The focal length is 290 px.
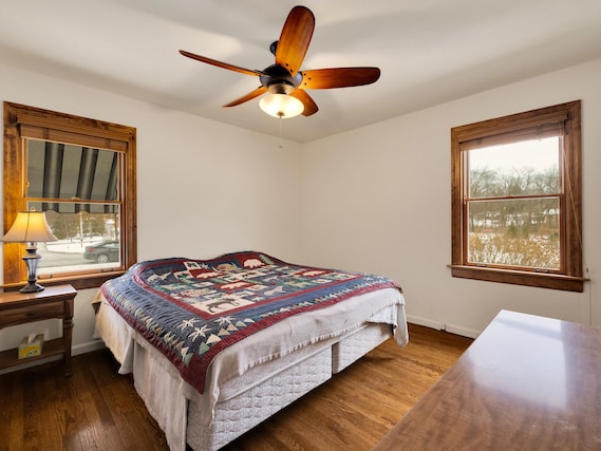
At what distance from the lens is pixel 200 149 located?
11.5ft

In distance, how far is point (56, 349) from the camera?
2.27 m

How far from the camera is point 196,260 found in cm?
323

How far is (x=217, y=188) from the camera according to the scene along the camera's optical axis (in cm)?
366

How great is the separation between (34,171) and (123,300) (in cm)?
153

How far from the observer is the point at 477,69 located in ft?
8.32

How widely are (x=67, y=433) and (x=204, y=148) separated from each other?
2865mm

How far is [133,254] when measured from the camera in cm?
295

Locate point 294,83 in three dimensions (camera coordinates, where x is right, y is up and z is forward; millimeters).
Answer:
(-47, 962, 1995)

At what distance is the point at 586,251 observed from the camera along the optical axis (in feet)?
8.29

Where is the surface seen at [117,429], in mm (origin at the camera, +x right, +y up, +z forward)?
(-1089, -1212, 1703)

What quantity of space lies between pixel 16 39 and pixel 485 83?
150 inches

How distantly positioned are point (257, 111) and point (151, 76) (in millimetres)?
1178

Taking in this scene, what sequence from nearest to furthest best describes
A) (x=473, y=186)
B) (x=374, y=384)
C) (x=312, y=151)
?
(x=374, y=384) → (x=473, y=186) → (x=312, y=151)

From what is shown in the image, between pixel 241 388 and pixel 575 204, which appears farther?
pixel 575 204

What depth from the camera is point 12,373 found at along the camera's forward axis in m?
2.28

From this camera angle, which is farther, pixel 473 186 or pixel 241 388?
pixel 473 186

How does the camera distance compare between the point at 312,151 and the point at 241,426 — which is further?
the point at 312,151

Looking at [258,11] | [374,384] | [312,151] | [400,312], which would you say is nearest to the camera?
[258,11]

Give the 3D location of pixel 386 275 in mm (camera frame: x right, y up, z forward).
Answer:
(1067, -624, 3735)

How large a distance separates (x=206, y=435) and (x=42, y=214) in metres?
2.12

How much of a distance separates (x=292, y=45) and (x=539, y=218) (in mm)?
2685

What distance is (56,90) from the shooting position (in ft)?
8.25
